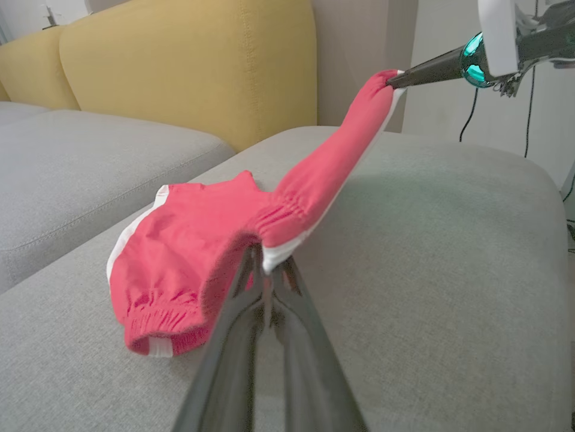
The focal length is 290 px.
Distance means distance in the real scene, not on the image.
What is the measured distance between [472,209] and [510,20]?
19.9cm

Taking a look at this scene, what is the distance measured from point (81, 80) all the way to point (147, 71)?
54.3 centimetres

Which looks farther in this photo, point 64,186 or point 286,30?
point 286,30

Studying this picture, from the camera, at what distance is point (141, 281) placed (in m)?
0.231

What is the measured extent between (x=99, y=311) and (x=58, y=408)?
8.4 cm

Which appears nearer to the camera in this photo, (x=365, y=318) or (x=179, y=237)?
(x=365, y=318)

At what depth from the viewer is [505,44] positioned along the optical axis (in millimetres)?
237

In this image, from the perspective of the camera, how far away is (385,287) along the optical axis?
0.259 m

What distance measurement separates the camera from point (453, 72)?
11.06 inches

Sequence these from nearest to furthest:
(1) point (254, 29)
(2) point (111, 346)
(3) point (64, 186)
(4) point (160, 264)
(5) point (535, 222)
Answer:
(2) point (111, 346), (4) point (160, 264), (5) point (535, 222), (3) point (64, 186), (1) point (254, 29)

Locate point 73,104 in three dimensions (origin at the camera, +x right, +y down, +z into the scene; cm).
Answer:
(-102.0, -53.7, 132.9)

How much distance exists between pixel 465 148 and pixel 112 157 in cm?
69.0

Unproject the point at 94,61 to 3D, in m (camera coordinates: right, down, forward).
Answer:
(-0.711, -0.574, 1.041)

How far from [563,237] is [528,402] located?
0.226 meters

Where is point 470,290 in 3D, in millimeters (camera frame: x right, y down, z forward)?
(161, 65, 264)

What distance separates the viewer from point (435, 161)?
461mm

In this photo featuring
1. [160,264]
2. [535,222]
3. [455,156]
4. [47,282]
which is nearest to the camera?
[160,264]

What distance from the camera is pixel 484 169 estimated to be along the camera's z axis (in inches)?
17.45

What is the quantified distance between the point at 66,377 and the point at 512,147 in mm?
1173

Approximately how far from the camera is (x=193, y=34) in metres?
0.719

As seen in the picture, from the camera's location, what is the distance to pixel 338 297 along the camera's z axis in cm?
24.9

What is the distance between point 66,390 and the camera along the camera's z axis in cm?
18.9

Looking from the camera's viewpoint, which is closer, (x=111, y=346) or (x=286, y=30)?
(x=111, y=346)
